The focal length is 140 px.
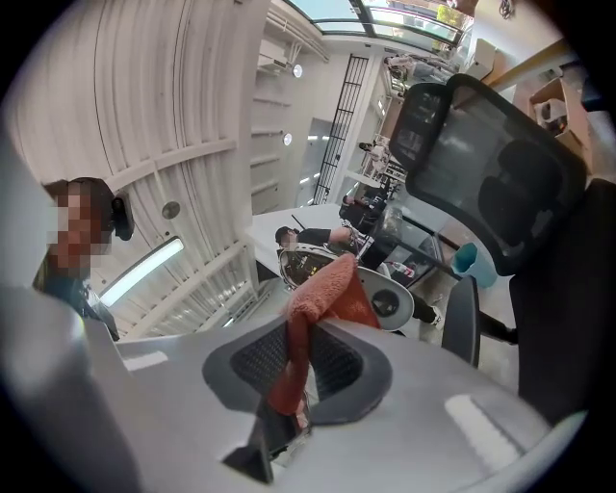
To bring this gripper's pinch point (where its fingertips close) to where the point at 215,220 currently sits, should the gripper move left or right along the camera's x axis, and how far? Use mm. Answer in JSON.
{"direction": "left", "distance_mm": 1516}

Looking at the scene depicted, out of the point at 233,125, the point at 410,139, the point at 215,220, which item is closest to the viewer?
the point at 410,139

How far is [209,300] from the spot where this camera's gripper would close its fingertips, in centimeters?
385.4

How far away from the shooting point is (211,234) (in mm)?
2275

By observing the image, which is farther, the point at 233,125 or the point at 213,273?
the point at 213,273

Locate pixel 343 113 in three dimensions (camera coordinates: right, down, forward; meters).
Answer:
(1.596, -5.405, 4.791)

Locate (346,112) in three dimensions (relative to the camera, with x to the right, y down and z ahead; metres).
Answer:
(1.741, -5.394, 4.704)

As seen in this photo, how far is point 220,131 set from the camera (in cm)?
144.7

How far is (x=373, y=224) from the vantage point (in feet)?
7.678

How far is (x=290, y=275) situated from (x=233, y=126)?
74.41 inches

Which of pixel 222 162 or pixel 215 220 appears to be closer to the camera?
pixel 222 162

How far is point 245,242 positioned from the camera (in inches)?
112.52

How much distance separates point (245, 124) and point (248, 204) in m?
1.267

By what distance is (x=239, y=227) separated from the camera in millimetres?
2658

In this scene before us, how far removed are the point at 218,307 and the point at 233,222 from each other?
2.486 m

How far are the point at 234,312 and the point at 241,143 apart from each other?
4413mm

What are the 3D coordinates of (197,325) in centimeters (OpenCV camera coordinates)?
(-273.0, 213.8, 289.6)

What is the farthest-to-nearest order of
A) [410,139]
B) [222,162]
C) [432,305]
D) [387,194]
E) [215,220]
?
[387,194] → [215,220] → [222,162] → [432,305] → [410,139]

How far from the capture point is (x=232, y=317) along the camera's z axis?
3910 mm

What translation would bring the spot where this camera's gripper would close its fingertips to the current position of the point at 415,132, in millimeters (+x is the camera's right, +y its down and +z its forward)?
(443, -487, 301)

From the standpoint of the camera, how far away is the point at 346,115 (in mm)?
4801

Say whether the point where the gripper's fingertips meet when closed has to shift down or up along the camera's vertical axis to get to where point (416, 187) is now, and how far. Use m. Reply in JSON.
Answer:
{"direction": "up", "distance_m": 0.289}

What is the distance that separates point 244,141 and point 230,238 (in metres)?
1.854

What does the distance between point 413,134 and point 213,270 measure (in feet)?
10.172

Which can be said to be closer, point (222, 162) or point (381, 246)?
point (381, 246)

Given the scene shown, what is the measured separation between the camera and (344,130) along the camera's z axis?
525.4 centimetres

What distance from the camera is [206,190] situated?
178.7 cm
